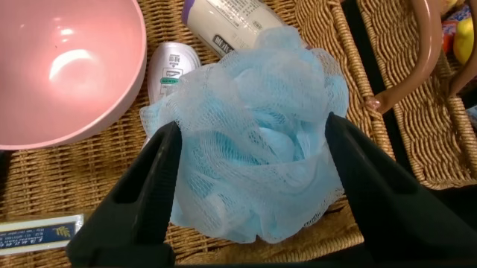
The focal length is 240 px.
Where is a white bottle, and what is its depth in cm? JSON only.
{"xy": [169, 67], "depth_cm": 20.9}
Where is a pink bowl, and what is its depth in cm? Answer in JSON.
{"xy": [67, 67], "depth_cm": 22.0}
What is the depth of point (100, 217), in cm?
7.0
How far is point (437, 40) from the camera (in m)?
0.150
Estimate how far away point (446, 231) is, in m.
0.063
